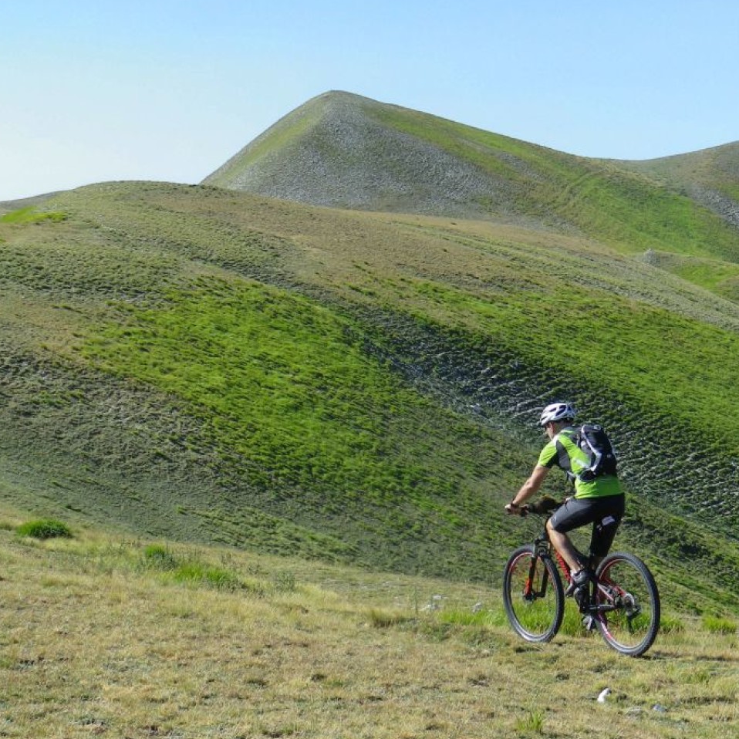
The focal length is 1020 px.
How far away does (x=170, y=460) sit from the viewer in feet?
110

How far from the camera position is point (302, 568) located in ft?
76.5

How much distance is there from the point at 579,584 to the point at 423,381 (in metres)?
37.9

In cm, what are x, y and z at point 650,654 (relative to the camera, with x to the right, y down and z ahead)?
(303, 307, 1097)

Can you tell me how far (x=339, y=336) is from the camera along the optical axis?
51.7 m

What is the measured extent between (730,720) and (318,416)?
110ft

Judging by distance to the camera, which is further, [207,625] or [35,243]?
[35,243]

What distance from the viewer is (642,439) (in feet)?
159

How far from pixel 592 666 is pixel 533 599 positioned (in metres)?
1.88

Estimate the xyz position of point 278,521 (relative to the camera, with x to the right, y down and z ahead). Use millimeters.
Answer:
(-2817, 4696, 31307)

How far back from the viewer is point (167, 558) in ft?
57.4

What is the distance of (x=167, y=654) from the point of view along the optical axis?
9.97m

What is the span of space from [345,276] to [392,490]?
28.6 metres

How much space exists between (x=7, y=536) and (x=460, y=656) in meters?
10.7

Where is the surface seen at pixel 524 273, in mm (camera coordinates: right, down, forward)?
(11295, -6978, 74059)

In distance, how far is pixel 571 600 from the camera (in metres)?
13.9

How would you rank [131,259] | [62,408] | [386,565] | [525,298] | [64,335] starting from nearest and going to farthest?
[386,565] < [62,408] < [64,335] < [131,259] < [525,298]

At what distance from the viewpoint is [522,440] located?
45.5 meters

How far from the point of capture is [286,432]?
39433 millimetres

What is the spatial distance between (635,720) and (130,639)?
502 cm

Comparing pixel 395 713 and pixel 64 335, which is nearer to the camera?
pixel 395 713

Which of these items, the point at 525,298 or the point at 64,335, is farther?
the point at 525,298

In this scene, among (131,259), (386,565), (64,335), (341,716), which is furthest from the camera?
(131,259)
